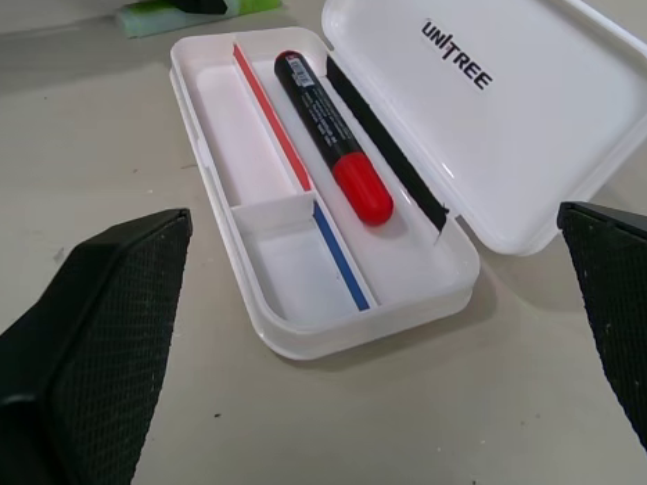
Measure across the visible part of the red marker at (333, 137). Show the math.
True size ≈ 1.6 cm
Endpoints: (318, 147), (348, 129)
Size in the image = sqrt((348 - 318)^2 + (147 - 129)^2) = 35 px
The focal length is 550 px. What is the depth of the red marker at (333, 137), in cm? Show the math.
Depth = focal length * true size / size in the image = 550 * 1.6 / 35 = 25.1 cm
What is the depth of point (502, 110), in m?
0.225
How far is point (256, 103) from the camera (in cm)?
28.0
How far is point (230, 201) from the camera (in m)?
0.236
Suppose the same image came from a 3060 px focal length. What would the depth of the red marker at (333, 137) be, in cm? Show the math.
Depth = focal length * true size / size in the image = 3060 * 1.6 / 35 = 139.9 cm
